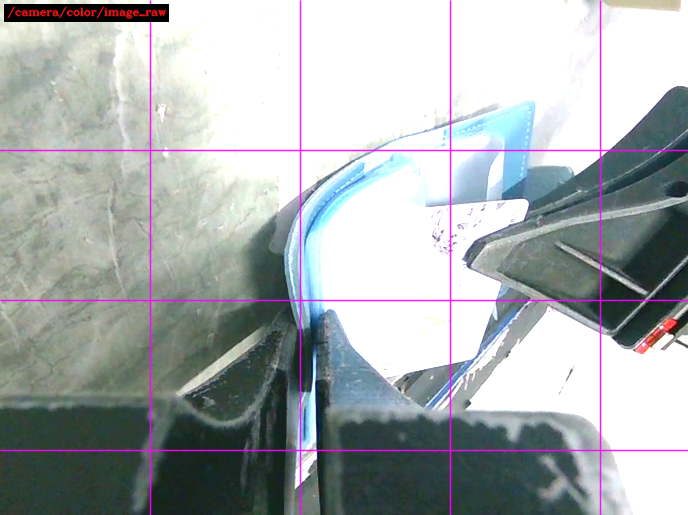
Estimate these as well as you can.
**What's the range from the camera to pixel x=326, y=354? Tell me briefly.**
101 millimetres, roughly.

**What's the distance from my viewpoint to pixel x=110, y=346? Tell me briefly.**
Maybe 111 millimetres.

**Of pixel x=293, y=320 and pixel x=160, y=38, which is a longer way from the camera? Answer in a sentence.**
Pixel x=293, y=320 lies farther out.

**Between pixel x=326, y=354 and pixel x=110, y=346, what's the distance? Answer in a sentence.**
The distance is about 54 millimetres.

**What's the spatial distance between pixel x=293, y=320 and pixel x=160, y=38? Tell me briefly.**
Approximately 76 millimetres.

